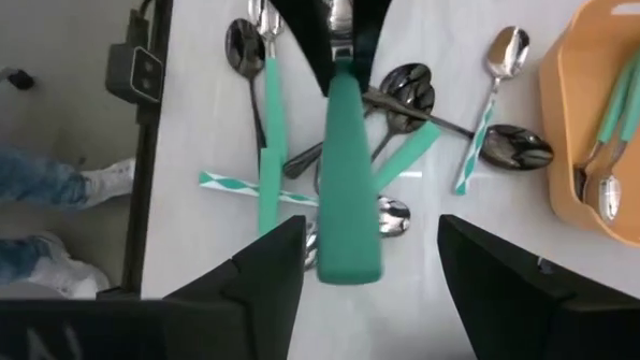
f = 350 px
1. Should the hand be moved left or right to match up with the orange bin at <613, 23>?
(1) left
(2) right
2
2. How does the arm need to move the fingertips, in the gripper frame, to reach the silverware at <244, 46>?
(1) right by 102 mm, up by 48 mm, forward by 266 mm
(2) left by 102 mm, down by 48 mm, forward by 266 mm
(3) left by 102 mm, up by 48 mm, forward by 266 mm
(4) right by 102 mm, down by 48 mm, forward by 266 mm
3
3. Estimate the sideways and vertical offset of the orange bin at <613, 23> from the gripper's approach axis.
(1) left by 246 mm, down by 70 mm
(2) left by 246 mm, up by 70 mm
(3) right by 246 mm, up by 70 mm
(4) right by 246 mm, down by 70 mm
3
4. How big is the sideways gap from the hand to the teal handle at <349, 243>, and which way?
Left by 7 mm
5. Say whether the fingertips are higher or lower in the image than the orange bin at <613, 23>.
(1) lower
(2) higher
1
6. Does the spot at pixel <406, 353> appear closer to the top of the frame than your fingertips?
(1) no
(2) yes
1
